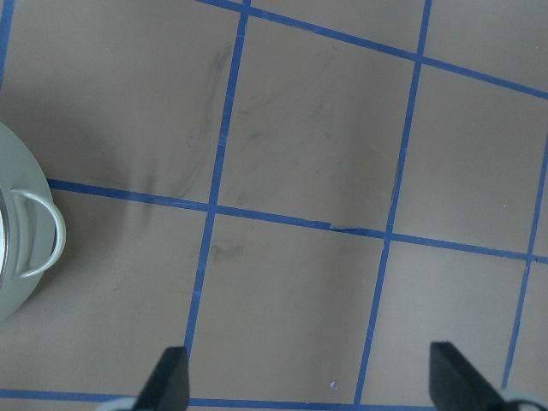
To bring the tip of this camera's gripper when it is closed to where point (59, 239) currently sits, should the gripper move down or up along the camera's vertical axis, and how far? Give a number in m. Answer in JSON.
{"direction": "up", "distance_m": 0.030}

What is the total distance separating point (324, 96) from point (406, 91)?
0.115 metres

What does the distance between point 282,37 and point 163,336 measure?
0.385 meters

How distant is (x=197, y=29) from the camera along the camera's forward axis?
0.453 m

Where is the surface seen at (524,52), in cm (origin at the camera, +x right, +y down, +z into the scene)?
(34.9, -21.4, 55.9)

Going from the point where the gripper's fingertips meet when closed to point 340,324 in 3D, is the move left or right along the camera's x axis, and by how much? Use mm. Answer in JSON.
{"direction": "right", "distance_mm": 70}

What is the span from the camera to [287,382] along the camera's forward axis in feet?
1.669

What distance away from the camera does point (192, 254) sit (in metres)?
0.469

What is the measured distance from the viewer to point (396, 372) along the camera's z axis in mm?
546

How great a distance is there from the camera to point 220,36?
0.459 meters

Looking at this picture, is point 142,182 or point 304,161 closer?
point 142,182

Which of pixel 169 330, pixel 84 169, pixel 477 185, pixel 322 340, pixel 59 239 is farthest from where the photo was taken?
pixel 477 185

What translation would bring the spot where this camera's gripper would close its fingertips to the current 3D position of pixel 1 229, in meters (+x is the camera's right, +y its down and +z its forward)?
(-0.222, -0.040, 0.140)

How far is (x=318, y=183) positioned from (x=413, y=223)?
146 millimetres

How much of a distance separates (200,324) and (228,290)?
0.052 m

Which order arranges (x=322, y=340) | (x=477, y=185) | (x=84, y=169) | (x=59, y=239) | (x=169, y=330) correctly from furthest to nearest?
1. (x=477, y=185)
2. (x=322, y=340)
3. (x=169, y=330)
4. (x=84, y=169)
5. (x=59, y=239)

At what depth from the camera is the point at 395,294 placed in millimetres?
537

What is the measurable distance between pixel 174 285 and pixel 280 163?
0.633ft

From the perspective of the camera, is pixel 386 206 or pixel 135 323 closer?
pixel 135 323

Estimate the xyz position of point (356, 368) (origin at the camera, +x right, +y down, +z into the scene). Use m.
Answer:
(0.104, 0.222, 0.531)

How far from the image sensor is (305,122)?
1.609 ft

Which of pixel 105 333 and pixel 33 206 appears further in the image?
pixel 105 333

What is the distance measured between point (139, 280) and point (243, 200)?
15.2 centimetres

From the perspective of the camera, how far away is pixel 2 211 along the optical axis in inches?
11.79

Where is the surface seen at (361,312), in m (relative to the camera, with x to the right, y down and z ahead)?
(0.110, 0.146, 0.527)

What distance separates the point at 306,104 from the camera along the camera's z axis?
0.489 metres

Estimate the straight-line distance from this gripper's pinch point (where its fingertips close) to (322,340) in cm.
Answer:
37.9
